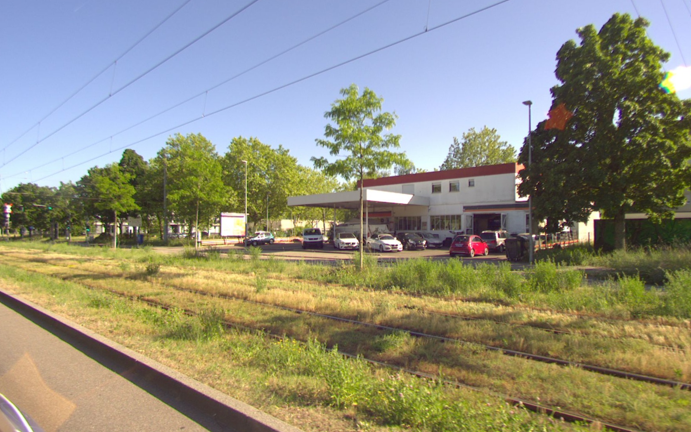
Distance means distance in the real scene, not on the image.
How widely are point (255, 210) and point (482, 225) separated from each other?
27.9 m

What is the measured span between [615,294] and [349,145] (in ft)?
28.0

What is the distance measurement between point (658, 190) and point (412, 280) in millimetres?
16513

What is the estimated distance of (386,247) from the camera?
33027 mm

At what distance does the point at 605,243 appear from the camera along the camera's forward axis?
969 inches

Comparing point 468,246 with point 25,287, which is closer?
point 25,287

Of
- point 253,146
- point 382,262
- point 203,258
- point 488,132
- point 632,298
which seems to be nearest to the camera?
point 632,298

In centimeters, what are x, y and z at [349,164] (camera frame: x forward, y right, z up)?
(1433, 12, 174)

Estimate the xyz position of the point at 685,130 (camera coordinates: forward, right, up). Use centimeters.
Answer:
(2076, 1738, 425)

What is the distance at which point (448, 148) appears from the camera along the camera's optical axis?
72793 millimetres

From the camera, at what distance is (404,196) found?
1519 inches

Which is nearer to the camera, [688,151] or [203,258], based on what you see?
[203,258]

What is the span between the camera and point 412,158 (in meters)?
13.6

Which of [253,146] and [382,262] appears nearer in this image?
[382,262]

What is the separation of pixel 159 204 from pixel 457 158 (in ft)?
161

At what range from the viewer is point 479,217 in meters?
41.3

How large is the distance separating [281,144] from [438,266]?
49899 mm

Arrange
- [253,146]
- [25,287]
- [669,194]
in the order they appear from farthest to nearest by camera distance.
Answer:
[253,146] > [669,194] > [25,287]

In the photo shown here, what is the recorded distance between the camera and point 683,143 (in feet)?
64.4

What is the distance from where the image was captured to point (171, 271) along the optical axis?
50.3 ft

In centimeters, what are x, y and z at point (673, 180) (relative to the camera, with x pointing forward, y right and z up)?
(2330, 1883, 200)

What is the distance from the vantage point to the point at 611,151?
2029cm

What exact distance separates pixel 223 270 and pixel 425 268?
828cm
